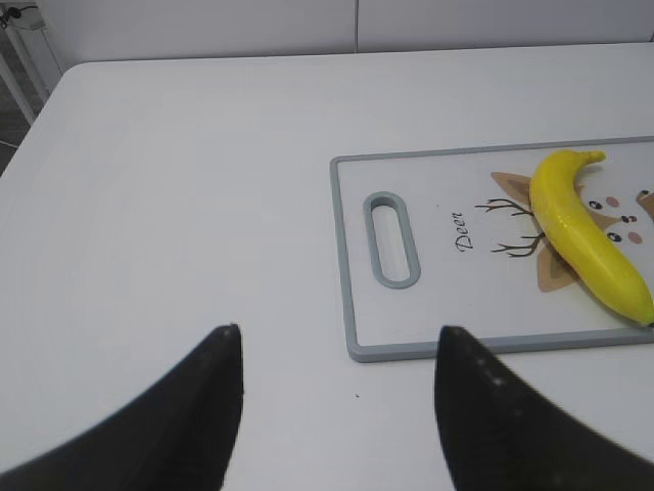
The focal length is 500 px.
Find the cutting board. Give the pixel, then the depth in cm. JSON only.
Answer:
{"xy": [429, 308], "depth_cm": 40.2}

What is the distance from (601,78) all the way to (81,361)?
0.637 metres

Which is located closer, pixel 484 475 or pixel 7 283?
pixel 484 475

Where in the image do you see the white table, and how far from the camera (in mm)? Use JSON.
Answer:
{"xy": [185, 184], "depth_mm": 512}

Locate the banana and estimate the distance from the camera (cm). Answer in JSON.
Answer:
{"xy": [582, 230], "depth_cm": 40.4}

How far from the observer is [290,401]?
0.358 m

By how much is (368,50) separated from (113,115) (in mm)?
335

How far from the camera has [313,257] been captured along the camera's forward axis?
17.48 inches

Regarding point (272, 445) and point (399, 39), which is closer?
point (272, 445)

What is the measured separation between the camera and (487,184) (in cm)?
49.3

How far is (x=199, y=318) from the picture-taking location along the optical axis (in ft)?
1.331

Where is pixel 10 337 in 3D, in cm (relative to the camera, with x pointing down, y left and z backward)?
(8.5, 25.2, -39.9)

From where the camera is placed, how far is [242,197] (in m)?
0.496

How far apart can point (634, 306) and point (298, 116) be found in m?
0.384

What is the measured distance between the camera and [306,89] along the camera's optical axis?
0.620 m

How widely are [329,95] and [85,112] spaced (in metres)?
0.291

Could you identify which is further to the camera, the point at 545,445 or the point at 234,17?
the point at 234,17

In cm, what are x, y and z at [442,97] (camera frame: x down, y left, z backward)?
(-15.7, -13.5, -60.0)

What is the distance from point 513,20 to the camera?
65.6cm

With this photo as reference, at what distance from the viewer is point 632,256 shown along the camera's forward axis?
429 millimetres
